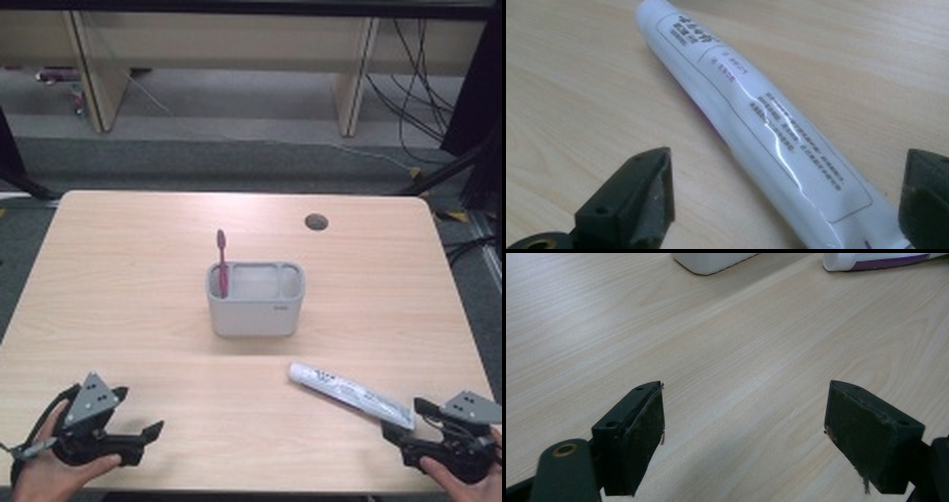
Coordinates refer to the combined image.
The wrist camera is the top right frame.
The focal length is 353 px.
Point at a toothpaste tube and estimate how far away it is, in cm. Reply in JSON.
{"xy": [767, 125], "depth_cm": 13.8}
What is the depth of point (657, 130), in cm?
18.7
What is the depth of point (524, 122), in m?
0.208
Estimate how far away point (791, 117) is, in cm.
14.0
